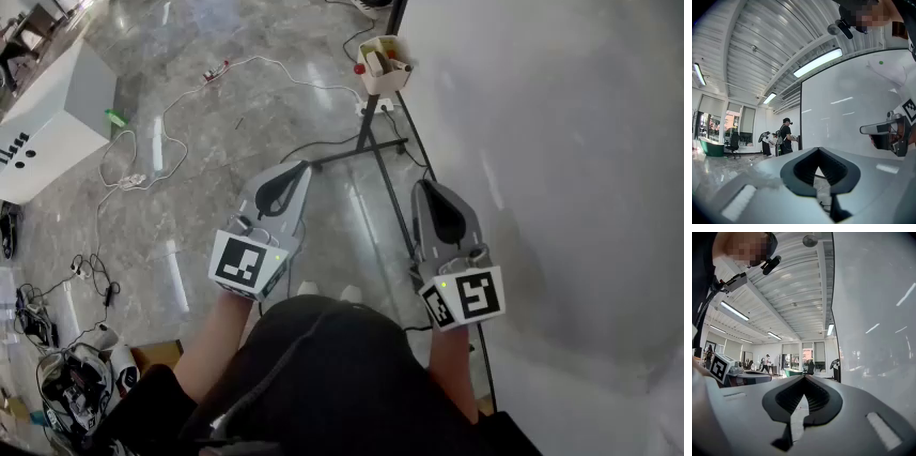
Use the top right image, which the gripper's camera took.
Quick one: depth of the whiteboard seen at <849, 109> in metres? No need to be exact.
0.34
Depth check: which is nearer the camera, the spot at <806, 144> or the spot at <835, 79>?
spot at <835, 79>
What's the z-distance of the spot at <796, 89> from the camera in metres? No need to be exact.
2.31
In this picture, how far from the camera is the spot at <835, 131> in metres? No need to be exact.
0.38
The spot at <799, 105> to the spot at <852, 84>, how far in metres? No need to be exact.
2.73
